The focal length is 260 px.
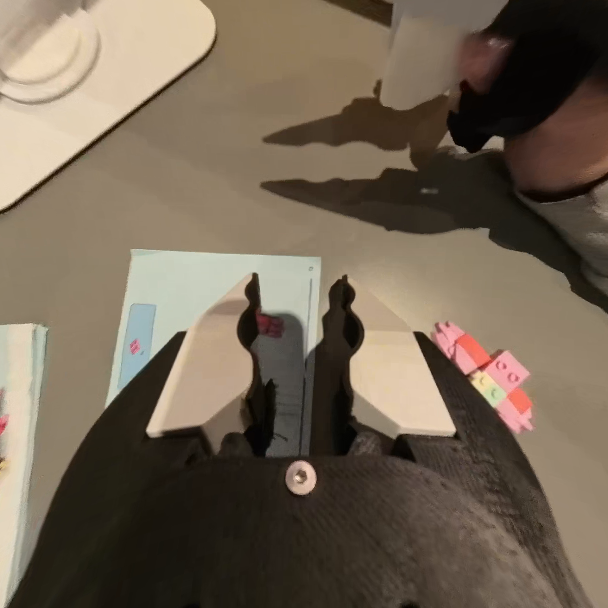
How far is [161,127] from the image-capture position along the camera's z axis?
0.183m

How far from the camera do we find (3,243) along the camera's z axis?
177 mm

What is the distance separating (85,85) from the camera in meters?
0.187

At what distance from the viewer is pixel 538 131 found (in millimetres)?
99

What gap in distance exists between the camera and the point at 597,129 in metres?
0.088

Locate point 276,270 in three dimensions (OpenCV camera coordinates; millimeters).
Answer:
(-18, -21, 164)

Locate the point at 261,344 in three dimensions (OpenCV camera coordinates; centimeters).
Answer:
(-2.7, 2.5, 15.8)

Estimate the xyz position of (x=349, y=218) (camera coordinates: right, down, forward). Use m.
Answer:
(0.030, -0.055, 0.166)

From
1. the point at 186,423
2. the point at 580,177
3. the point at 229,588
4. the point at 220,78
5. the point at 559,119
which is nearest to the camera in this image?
the point at 229,588

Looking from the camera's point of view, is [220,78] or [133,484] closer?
[133,484]

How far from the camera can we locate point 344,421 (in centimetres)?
14.9

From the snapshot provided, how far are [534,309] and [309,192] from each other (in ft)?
0.510

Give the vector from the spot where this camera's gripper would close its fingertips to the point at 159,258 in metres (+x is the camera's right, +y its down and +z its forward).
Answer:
(-0.096, -0.015, 0.017)

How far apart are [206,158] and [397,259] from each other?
0.482ft

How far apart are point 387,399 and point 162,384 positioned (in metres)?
0.063

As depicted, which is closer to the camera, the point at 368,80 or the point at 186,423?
the point at 186,423

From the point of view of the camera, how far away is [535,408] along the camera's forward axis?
5.68 inches

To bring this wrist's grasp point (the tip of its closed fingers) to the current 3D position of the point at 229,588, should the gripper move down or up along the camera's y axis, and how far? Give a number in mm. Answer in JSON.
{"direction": "down", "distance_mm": 57}

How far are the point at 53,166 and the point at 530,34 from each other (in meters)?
0.262

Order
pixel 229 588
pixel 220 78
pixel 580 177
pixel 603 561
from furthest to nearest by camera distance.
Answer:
pixel 220 78
pixel 603 561
pixel 580 177
pixel 229 588

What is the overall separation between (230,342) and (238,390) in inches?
0.84

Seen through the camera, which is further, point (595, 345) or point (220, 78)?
point (220, 78)

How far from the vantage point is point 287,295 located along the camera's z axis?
161mm

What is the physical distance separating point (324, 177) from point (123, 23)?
0.651ft

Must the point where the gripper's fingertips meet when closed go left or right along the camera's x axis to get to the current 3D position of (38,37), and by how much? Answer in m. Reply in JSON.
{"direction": "left", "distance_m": 0.193}

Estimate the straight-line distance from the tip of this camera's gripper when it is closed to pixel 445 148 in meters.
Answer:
0.129

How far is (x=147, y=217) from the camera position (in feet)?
0.571
